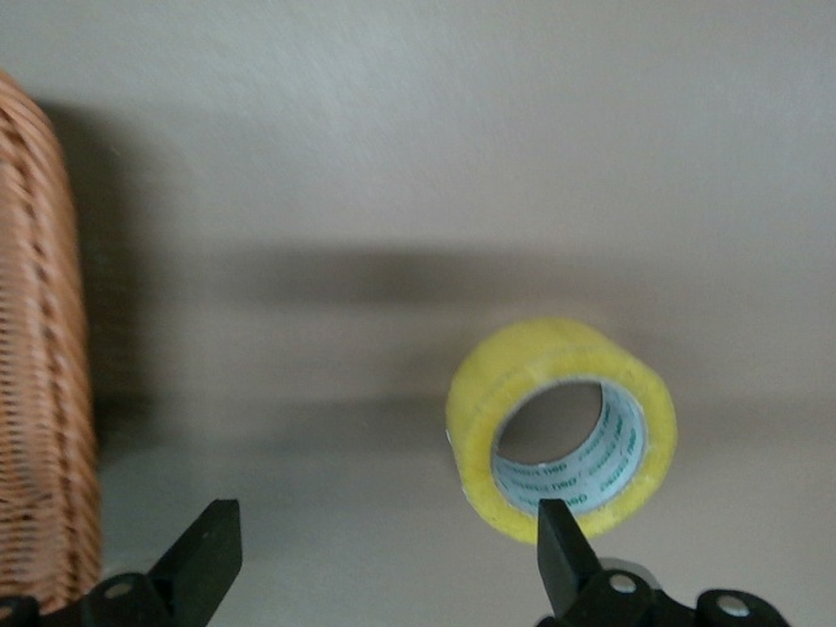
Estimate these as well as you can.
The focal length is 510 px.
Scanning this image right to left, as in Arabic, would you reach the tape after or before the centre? Before.
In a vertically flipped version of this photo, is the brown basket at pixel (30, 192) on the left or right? Left.
